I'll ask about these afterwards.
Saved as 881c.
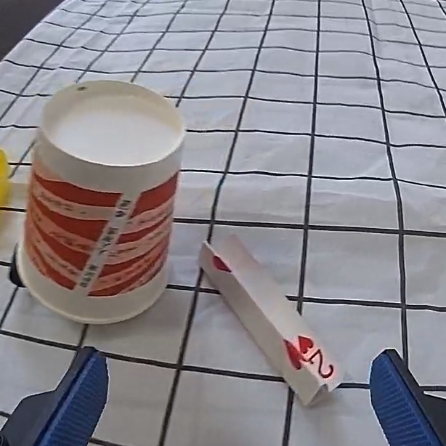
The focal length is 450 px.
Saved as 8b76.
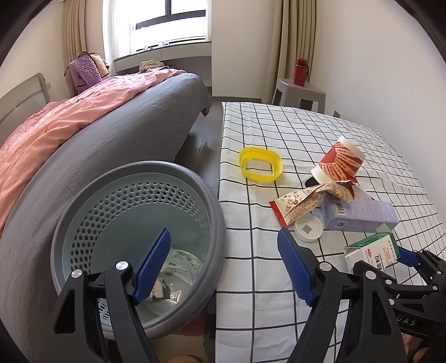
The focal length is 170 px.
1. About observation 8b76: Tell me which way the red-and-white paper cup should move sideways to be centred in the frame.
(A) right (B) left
(B)
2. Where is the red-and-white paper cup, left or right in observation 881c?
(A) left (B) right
(A)
